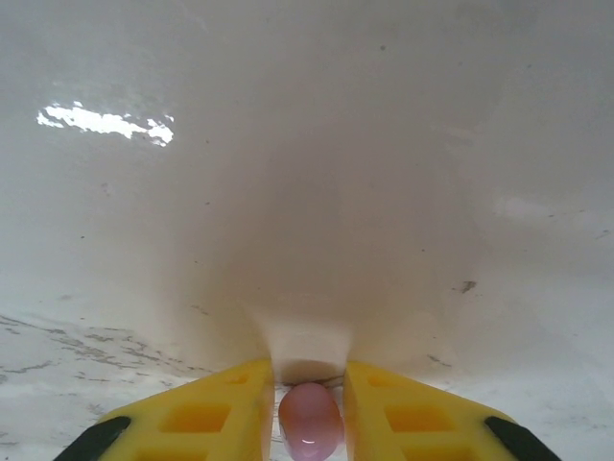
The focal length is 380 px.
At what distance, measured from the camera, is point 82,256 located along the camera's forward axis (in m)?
0.069

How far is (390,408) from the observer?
2.69 inches

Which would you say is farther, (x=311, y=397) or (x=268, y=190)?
(x=311, y=397)

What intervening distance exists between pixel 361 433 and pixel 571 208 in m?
0.053

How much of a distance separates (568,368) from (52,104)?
0.118 m

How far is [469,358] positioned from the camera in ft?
0.289

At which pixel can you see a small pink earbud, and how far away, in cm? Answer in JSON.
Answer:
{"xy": [311, 424], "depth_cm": 8.9}

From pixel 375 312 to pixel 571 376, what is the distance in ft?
0.186

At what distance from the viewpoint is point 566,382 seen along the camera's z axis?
0.095 metres

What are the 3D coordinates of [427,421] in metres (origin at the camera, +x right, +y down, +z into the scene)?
(0.022, 0.035, 0.070)

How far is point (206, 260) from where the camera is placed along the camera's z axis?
0.229 ft

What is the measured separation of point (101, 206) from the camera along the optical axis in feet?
0.205

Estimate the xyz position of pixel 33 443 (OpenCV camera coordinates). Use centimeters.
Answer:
(-8.2, 6.3, 11.3)

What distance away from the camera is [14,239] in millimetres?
67

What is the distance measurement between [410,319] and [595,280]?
36mm

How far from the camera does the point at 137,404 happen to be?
0.067 m

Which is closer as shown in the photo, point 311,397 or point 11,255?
point 11,255
